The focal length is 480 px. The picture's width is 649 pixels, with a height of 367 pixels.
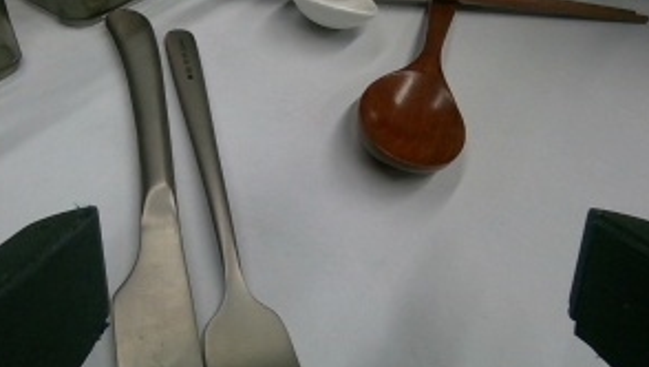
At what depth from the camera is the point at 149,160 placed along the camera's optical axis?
0.512 ft

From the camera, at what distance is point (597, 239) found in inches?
3.25

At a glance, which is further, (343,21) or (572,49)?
(572,49)

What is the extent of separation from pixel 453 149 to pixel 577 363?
0.078 metres

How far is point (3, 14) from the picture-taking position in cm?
16.4

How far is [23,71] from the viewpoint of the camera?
17.7 cm

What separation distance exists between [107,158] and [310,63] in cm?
9.9

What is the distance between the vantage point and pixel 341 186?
0.559 feet

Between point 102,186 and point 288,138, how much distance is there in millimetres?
68

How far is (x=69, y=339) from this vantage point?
0.069 meters

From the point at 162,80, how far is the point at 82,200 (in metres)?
0.061

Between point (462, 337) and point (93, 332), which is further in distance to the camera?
point (462, 337)

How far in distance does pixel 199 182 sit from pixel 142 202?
0.021 metres

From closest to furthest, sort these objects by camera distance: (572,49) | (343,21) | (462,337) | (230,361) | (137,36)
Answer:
1. (230,361)
2. (462,337)
3. (137,36)
4. (343,21)
5. (572,49)

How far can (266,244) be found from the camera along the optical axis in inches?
5.84

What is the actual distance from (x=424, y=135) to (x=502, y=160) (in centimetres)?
3.9

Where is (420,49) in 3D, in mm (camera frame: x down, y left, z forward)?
(-66, -47, 240)

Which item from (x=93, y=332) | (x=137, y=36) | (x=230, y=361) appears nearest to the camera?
(x=93, y=332)

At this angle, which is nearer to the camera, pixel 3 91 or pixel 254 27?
pixel 3 91

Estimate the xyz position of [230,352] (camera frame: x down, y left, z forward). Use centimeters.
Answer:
(4.4, 2.4, 12.2)

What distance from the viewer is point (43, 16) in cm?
20.1

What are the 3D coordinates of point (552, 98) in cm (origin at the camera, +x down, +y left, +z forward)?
(-4.0, -10.7, 23.3)

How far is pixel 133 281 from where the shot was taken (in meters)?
0.129
